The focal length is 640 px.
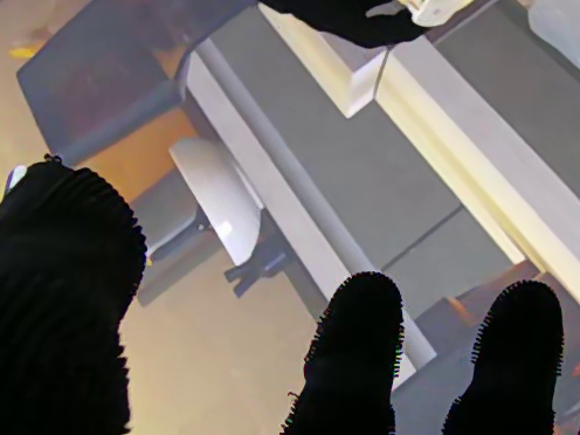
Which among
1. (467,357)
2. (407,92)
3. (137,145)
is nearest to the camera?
(467,357)

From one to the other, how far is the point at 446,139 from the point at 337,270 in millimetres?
137

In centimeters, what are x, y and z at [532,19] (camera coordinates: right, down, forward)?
(19.8, -16.4, 49.5)

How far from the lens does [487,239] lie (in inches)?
18.28

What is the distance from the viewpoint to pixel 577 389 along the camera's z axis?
397mm

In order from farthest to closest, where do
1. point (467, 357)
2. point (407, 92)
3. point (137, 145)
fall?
point (137, 145)
point (407, 92)
point (467, 357)

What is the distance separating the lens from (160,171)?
2.089 ft

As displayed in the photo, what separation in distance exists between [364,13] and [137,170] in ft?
0.996

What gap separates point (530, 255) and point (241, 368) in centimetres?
24.1

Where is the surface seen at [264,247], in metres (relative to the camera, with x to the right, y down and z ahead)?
(-0.018, 0.025, 0.554)

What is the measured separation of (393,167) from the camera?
20.64 inches

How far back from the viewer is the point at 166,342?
22.33 inches

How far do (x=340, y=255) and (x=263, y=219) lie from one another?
0.082 meters

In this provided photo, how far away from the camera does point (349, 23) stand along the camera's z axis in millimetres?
434

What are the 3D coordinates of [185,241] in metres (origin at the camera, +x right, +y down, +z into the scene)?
(-0.086, 0.021, 0.595)

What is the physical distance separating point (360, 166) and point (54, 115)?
14.05 inches

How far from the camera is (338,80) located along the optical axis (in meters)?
0.578

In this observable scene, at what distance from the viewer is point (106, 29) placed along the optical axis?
2.442ft

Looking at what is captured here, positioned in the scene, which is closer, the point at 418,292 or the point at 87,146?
the point at 418,292

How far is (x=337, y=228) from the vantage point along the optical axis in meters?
0.528

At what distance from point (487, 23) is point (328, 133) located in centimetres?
16.8

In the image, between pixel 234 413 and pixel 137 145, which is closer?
pixel 234 413
